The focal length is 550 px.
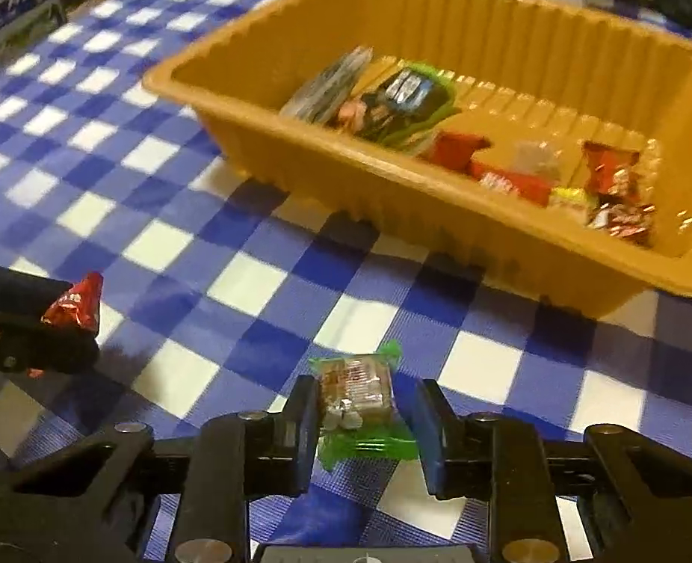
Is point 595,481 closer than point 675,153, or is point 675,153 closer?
point 595,481

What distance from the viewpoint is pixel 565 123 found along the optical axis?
323mm

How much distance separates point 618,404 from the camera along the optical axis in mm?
199

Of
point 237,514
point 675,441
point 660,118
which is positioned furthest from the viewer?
point 660,118

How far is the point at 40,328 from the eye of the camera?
17.0 cm

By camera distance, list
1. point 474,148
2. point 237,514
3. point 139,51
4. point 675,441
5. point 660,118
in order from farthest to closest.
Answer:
point 139,51, point 660,118, point 474,148, point 675,441, point 237,514

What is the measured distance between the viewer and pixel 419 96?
31.4 centimetres

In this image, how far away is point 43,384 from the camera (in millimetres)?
215

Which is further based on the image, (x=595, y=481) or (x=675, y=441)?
(x=675, y=441)

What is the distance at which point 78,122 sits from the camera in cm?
34.4

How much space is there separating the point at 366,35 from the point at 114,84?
19.1 centimetres

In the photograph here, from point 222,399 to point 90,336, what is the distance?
57 millimetres

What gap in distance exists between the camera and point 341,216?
0.278m

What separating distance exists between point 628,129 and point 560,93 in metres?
0.050

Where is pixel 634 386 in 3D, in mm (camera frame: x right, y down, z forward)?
(117, 44, 204)

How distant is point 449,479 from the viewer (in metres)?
0.091

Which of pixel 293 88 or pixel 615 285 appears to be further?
pixel 293 88

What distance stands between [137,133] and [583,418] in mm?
300

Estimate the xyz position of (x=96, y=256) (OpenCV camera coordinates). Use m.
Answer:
(-0.127, -0.012, 0.265)

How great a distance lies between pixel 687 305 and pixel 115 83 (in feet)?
1.308

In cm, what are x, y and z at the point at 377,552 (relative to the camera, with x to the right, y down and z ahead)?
(0.3, 3.1, 6.0)

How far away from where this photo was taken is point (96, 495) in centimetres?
6.7

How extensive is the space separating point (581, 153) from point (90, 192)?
28.7 cm
